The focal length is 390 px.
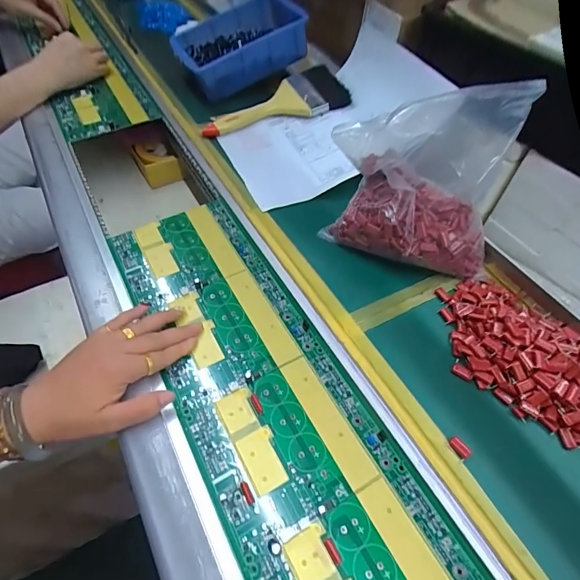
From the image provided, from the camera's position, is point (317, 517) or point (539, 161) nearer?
point (317, 517)

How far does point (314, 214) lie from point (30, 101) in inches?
18.90

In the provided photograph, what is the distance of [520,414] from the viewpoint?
33.2cm

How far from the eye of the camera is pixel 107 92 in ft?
2.295

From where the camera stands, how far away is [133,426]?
0.319m

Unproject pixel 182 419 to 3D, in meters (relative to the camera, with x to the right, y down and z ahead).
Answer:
(-0.092, 0.112, 0.337)

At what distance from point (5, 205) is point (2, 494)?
0.548 meters

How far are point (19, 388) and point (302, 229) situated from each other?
0.317 m

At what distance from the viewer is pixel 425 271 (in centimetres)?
41.9

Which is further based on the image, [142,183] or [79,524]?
[79,524]

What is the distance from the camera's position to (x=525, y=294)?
398 millimetres

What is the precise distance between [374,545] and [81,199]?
0.502 metres

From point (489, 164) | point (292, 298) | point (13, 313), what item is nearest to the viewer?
point (489, 164)

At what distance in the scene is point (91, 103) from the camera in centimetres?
65.1

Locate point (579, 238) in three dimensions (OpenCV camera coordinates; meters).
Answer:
(0.319, -0.057, 0.432)

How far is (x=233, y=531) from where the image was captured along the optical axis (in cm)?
28.9

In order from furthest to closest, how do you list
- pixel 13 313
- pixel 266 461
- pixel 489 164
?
pixel 13 313 → pixel 489 164 → pixel 266 461

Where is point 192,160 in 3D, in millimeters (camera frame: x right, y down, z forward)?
(-140, -186, 561)

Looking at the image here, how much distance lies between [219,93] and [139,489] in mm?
560

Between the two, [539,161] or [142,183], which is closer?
[539,161]

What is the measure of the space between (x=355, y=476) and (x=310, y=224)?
272 mm

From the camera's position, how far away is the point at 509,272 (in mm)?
414

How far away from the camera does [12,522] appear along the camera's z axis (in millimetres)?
651
